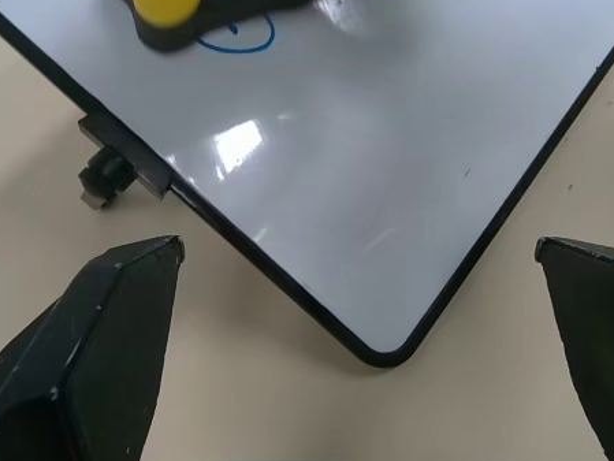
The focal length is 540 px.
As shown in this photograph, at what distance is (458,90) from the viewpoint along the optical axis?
20.1cm

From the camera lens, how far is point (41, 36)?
0.533ft

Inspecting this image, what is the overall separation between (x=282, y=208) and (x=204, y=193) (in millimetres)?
25

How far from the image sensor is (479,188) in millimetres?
195

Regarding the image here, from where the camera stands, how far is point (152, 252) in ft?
0.300

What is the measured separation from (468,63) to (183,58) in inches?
4.22

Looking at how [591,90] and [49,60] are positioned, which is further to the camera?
[591,90]

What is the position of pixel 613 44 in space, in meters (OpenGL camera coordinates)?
(0.136, 0.082, -0.230)

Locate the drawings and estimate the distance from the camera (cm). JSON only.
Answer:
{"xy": [239, 36], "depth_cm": 17.9}

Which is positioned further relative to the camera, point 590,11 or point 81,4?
point 590,11

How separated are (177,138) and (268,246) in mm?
45

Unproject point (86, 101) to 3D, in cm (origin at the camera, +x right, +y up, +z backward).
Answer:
(-6.7, 3.9, -16.4)

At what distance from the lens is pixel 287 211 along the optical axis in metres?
0.176

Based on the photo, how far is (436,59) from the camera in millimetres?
201

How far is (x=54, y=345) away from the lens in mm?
64

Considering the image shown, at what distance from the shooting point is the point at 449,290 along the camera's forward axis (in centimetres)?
18.4

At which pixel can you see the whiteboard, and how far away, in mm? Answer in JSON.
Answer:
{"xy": [427, 138], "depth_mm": 194}
